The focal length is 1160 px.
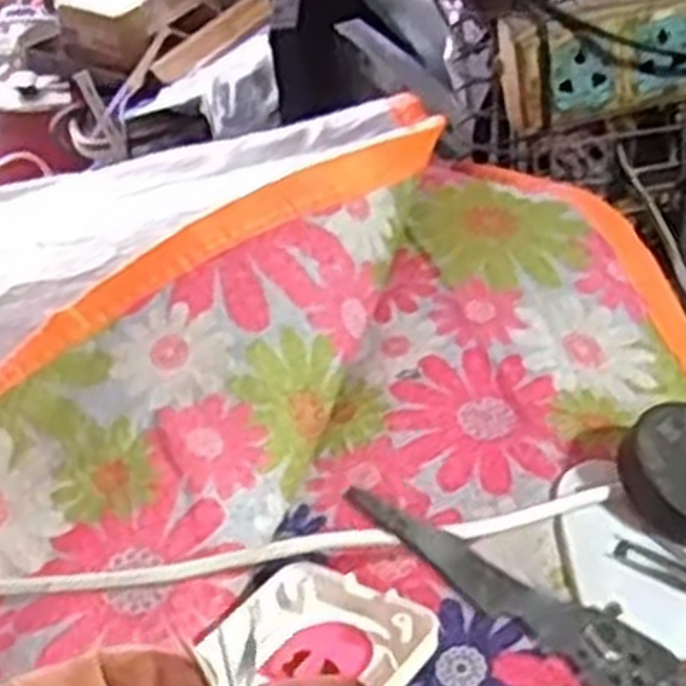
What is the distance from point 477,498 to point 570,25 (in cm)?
25.6

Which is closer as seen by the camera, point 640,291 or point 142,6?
point 640,291

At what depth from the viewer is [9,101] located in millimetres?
2402

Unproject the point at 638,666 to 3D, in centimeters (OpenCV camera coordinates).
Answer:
(6.9, 7.5, 26.4)

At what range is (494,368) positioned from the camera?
46.8 centimetres

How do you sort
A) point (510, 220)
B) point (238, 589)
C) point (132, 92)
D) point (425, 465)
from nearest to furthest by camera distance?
point (238, 589)
point (425, 465)
point (510, 220)
point (132, 92)

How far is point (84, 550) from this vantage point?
0.383 meters

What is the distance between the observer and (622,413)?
454mm

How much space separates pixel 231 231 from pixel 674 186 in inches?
12.11

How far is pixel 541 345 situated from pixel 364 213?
91mm

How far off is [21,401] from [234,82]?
1.540 metres

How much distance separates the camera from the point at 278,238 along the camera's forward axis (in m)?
0.454

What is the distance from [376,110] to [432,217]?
156 mm

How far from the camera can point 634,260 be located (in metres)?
0.529

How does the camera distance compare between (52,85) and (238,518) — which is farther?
(52,85)

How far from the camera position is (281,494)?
410mm

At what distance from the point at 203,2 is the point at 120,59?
0.253 m

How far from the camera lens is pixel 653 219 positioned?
63.2cm

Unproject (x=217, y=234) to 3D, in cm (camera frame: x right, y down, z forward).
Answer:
(-4.8, -4.1, 45.2)

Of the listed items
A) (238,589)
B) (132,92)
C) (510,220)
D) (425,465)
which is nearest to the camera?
(238,589)

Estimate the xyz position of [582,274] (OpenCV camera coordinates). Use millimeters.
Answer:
(108, -31, 519)

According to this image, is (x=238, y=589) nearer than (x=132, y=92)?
Yes

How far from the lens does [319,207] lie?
469mm
